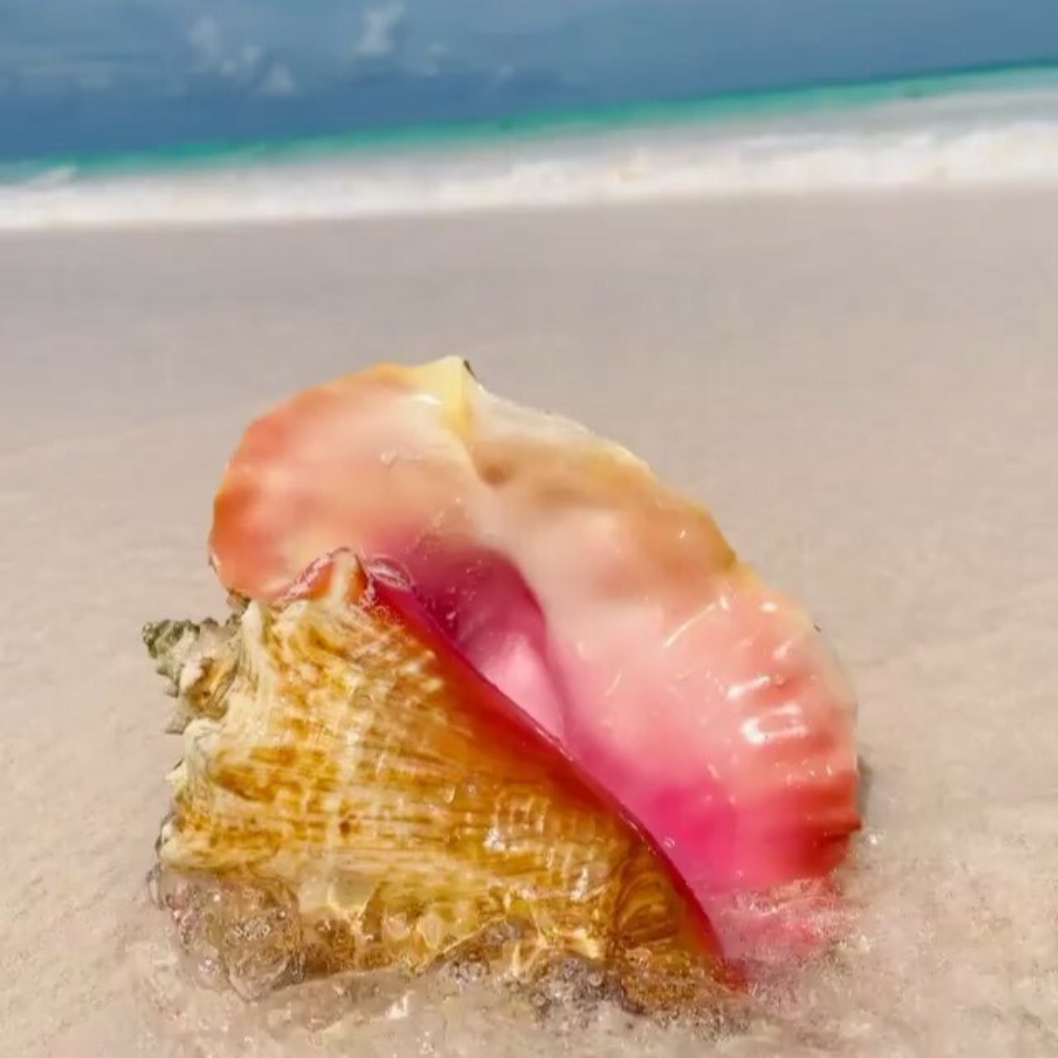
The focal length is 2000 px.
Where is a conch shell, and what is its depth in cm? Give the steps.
Position in the image: (495, 696)
Edges: (212, 552), (832, 865)
Span in the image = sqrt((832 - 212)**2 + (865 - 552)**2) = 695 px
Physical span ~ 18.5 cm
Distance = focal length * physical span / span in the image = 2000 * 18.5 / 695 = 53.2 cm
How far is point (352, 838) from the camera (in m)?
0.497
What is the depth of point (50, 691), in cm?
68.4
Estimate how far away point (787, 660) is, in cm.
54.4
